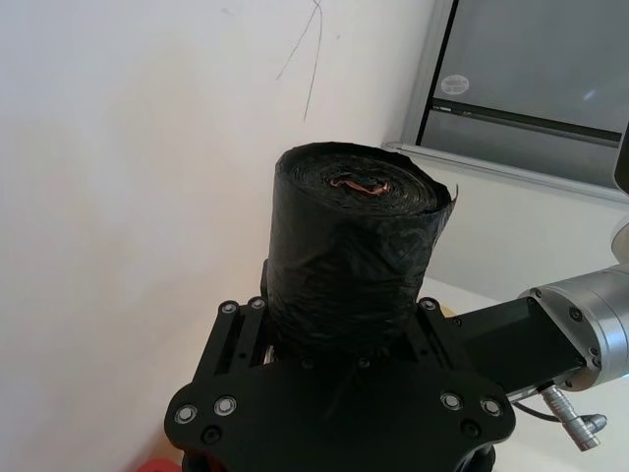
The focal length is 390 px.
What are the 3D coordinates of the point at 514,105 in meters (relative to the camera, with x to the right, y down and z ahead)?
(0.614, -0.403, 1.173)

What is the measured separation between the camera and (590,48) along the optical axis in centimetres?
107.0

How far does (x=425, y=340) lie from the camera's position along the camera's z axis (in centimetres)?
14.1

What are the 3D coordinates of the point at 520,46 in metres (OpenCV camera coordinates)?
(0.602, -0.555, 1.115)

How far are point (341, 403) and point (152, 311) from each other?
0.191 metres

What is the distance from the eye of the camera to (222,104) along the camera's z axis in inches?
10.64

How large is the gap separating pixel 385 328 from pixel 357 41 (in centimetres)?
48.2

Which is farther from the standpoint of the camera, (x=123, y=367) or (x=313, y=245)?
(x=123, y=367)

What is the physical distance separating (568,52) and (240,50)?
119.3cm

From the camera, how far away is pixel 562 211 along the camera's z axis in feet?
3.256

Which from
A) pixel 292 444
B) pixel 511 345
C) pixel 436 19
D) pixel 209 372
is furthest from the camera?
pixel 436 19

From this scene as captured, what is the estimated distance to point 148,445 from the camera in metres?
0.312

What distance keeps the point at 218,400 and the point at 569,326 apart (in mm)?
177

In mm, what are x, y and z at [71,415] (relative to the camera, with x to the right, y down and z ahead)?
(-136, 100, 215)

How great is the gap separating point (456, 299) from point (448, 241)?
163mm

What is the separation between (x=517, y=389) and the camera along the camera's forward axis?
0.551 ft

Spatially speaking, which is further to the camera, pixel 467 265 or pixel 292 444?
pixel 467 265

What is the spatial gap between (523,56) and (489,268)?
630mm

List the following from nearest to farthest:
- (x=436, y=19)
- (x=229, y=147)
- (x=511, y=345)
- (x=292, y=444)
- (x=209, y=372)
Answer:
(x=292, y=444) → (x=209, y=372) → (x=511, y=345) → (x=229, y=147) → (x=436, y=19)

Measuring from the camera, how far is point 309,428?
4.21 inches

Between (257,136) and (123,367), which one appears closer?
(123,367)

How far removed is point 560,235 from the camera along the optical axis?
3.316 ft

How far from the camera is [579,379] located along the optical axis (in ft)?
0.626
